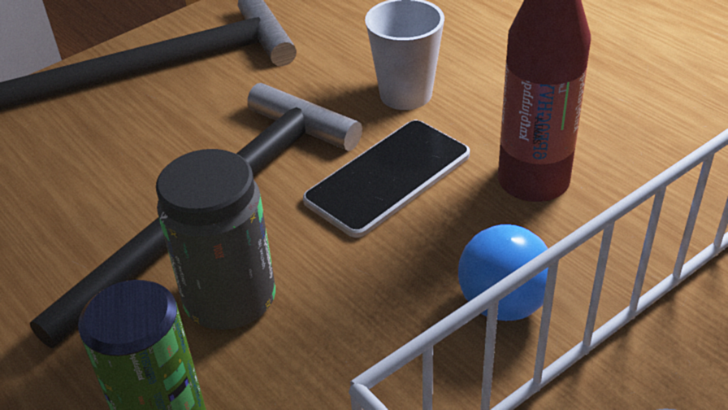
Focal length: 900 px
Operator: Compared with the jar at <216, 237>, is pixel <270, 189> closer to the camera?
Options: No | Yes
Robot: No
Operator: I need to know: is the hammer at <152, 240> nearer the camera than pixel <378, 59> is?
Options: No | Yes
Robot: Yes
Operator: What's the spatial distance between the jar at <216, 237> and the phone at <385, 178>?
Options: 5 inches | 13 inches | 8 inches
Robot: 8 inches
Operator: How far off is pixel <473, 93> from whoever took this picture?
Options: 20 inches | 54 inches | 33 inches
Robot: 33 inches
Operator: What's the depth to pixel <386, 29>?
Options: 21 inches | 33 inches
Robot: 33 inches
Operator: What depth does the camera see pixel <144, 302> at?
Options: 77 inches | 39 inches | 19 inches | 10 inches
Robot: 19 inches
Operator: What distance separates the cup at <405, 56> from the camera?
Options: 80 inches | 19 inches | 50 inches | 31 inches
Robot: 31 inches
